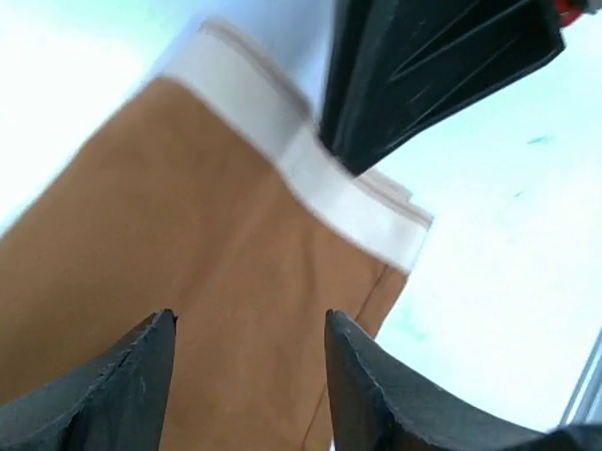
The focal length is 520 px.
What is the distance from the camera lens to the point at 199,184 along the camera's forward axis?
23.3 cm

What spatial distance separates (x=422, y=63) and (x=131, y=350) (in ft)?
0.419

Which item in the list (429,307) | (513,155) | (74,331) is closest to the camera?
(74,331)

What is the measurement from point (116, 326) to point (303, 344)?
0.301 feet

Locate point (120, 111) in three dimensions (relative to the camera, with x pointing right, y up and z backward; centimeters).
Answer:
(-7.8, 4.9, -22.2)

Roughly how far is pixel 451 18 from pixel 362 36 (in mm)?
28

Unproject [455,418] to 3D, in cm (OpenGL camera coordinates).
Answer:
(2.3, -2.8, -7.7)

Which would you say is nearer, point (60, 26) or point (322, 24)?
point (60, 26)

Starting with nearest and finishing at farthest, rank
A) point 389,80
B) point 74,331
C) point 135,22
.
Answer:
point 389,80 < point 74,331 < point 135,22

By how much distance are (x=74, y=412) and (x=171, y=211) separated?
153 mm

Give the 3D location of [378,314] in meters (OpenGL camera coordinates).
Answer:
(0.042, -0.048, -0.284)

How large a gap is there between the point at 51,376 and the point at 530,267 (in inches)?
11.62

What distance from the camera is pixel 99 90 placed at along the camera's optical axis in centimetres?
21.8

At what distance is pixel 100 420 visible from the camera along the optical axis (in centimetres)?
8.0

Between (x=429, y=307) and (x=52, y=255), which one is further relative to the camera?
(x=429, y=307)

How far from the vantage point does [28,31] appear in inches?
8.09

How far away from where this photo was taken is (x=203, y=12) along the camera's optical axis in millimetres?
244

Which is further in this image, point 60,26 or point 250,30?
point 250,30

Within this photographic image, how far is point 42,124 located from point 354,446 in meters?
0.178

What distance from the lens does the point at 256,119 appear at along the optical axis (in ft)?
0.833

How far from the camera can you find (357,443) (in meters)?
0.095

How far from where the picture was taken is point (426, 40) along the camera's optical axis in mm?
169

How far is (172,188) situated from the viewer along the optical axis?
0.741 ft
